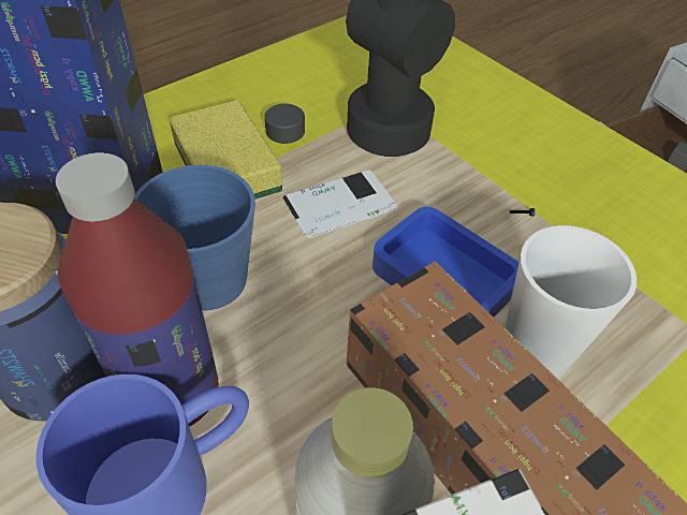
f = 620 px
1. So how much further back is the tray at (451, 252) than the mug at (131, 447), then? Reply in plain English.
From the camera, the tray at (451, 252) is more distant than the mug at (131, 447) by 114 mm.
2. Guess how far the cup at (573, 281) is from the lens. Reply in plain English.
The camera sees the cup at (573, 281) at a depth of 407 mm.
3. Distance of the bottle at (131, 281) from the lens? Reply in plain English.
The camera depth at the bottle at (131, 281) is 286 mm.
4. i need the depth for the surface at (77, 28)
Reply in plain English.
Seen from the camera, the surface at (77, 28) lies at a depth of 355 mm.
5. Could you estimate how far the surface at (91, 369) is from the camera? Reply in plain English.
The camera depth at the surface at (91, 369) is 379 mm.
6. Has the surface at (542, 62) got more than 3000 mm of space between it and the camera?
no
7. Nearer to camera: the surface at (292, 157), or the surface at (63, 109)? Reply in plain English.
Between the surface at (292, 157) and the surface at (63, 109), the lens is nearest to the surface at (63, 109).
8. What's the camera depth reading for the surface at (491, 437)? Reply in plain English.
The z-distance from the camera to the surface at (491, 437) is 324 mm.
